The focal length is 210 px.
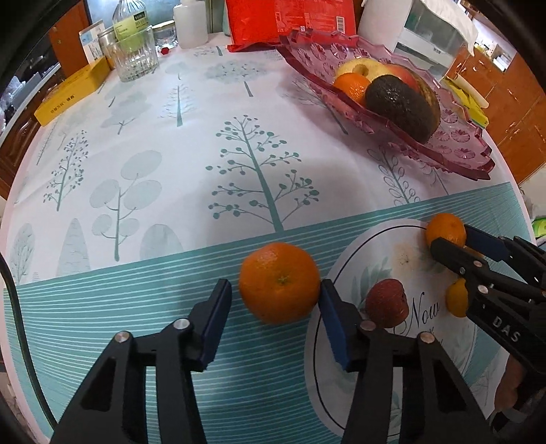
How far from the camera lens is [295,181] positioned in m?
0.16

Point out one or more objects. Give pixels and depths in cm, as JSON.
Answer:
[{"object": "mandarin", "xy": [279, 282], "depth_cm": 9.9}]

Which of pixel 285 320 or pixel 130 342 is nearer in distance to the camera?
pixel 130 342

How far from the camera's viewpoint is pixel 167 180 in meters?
0.15

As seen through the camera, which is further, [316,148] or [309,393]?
[316,148]

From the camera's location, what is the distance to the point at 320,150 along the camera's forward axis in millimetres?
176

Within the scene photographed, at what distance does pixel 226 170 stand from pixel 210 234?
5.5 cm

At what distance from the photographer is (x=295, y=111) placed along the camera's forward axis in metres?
0.19

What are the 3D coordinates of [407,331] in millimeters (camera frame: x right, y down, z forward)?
(106, 78, 125)

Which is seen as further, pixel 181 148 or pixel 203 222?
pixel 181 148

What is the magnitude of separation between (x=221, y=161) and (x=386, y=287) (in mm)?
154

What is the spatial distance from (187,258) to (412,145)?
0.17 meters

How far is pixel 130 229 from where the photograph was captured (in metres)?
0.14

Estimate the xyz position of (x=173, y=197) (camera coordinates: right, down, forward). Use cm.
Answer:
(-7.6, -2.7, 14.9)

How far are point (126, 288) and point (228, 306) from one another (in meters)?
0.08

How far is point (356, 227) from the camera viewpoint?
15.2 centimetres

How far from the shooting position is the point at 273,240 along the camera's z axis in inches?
5.65

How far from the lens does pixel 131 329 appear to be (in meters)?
0.11
